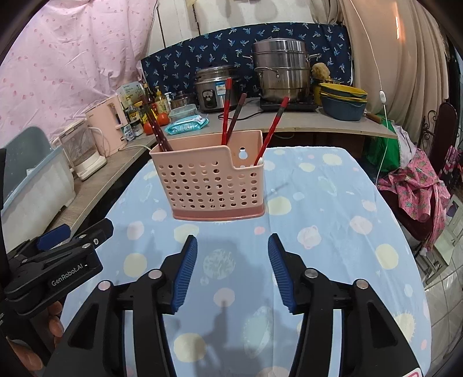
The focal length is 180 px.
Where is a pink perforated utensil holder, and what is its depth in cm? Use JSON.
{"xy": [211, 181], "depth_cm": 28.7}
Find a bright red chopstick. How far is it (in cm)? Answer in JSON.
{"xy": [229, 80], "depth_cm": 24.9}
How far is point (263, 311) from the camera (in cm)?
19.8
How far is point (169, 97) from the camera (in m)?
1.08
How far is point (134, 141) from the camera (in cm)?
71.0
